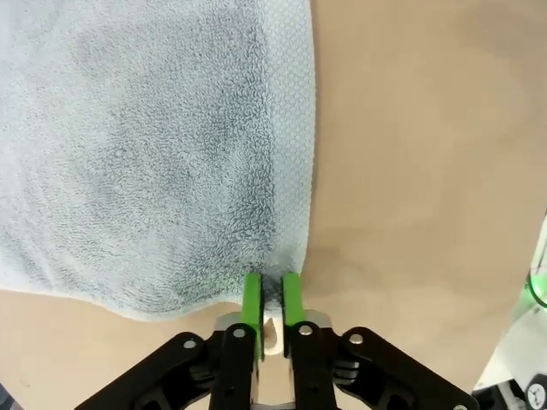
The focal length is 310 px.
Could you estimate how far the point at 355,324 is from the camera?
170mm

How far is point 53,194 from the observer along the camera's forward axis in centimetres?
15.0

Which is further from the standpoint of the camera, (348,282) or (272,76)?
(348,282)

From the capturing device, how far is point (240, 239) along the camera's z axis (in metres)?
0.153

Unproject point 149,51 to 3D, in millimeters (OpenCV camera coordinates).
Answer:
(-54, -68, 120)

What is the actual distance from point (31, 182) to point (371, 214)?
19.1 cm

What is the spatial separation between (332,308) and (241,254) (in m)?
0.060

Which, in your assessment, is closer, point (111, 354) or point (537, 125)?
point (537, 125)

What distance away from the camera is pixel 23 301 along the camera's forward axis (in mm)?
190

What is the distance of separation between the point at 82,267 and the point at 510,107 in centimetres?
25.5

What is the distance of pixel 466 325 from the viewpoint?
17.0cm

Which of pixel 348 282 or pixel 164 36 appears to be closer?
pixel 164 36

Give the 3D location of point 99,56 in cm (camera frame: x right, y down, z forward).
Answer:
(-8.2, -7.0, 12.1)

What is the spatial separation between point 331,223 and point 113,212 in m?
0.112

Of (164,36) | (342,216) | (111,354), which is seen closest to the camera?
(164,36)

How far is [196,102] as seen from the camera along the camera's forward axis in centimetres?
12.8

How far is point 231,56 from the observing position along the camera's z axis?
0.120 m

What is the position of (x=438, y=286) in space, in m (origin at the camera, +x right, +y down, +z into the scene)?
(0.094, 0.046, 0.158)

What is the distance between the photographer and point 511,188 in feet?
0.437

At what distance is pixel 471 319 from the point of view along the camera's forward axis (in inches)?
6.58

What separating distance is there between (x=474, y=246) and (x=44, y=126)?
24.3 cm

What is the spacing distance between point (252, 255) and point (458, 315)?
0.135 metres

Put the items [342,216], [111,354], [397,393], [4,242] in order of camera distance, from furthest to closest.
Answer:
[111,354], [4,242], [342,216], [397,393]
